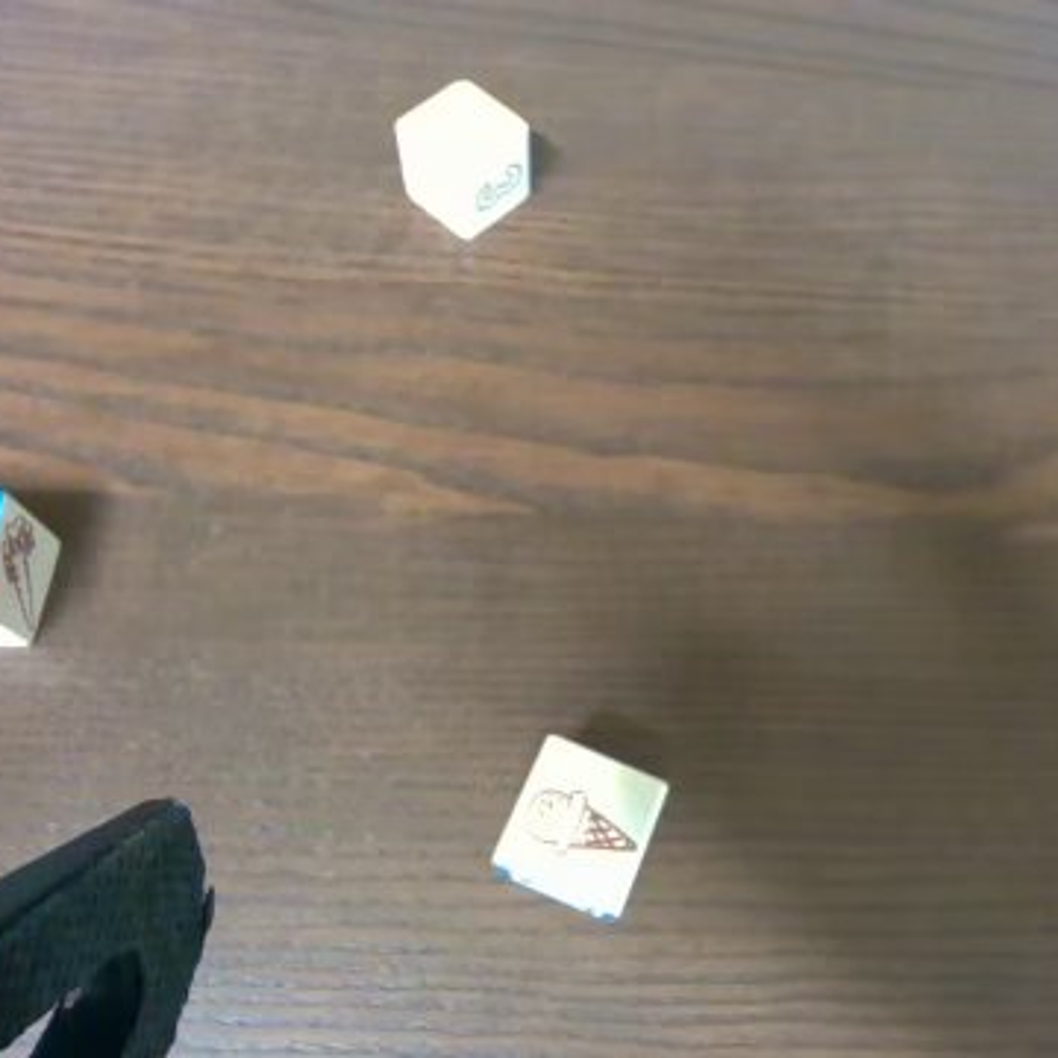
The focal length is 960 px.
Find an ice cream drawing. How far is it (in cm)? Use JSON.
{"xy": [565, 824], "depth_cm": 20.7}
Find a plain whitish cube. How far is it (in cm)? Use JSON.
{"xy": [462, 136], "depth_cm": 28.9}
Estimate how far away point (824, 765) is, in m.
0.249
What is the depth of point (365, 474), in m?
0.271
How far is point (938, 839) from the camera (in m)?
0.243
